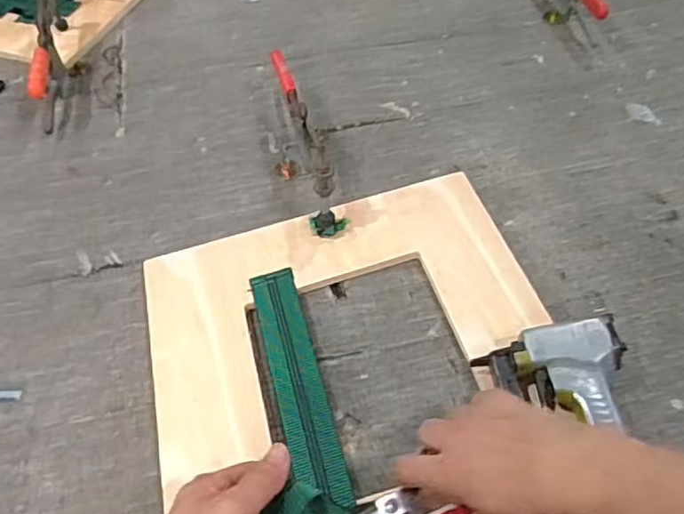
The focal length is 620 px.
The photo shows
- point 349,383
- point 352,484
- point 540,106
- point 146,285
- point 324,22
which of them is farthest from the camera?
point 324,22

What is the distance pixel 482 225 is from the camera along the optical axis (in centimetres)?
72.9

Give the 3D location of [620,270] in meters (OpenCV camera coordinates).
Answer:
(0.315, 0.015, 0.695)

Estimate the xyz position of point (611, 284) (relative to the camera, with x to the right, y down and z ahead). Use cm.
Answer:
(30.1, 2.9, 68.7)

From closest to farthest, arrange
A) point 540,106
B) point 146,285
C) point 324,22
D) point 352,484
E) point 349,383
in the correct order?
point 352,484 → point 349,383 → point 146,285 → point 540,106 → point 324,22

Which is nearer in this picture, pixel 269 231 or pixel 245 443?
pixel 245 443

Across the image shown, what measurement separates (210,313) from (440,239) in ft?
0.88

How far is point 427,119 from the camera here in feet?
2.85

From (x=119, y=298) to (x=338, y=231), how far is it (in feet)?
0.84

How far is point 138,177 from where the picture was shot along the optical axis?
844mm

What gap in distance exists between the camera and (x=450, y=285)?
68.7 centimetres

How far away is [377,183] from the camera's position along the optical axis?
80.3cm

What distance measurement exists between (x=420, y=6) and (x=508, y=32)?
0.16 metres

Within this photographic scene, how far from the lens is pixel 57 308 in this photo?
0.72 metres

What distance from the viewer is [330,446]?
596 millimetres

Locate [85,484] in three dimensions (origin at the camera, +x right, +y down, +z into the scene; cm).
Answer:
(-22.9, 20.1, 60.3)

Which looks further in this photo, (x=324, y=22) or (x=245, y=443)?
(x=324, y=22)

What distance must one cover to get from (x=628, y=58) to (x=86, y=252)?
0.83 m

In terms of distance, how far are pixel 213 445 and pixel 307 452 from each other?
87 millimetres

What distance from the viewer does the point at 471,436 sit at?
1.608ft

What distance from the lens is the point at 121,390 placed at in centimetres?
65.9

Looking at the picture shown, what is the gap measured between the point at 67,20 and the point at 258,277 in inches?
26.16

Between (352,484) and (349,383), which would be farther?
(349,383)
